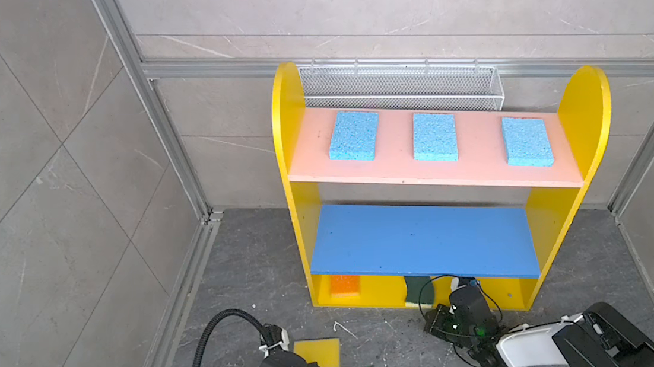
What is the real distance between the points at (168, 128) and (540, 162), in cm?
84.9
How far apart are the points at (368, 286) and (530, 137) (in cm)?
50.0
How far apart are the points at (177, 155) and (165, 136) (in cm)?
5.8
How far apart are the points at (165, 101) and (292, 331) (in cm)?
61.4
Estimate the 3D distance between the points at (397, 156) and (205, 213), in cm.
74.3
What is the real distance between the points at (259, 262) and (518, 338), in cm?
70.0
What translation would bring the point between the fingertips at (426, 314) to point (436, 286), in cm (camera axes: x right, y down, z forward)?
2.9, -6.1, 5.1
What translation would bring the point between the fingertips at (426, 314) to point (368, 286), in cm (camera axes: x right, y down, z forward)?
-13.5, -6.1, 4.5
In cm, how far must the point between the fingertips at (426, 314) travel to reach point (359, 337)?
16.0
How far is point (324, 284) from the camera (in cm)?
105.1
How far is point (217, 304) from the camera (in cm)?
103.3
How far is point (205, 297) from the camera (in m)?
1.048
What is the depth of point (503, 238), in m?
0.974
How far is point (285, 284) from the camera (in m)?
1.068
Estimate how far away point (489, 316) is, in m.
0.793
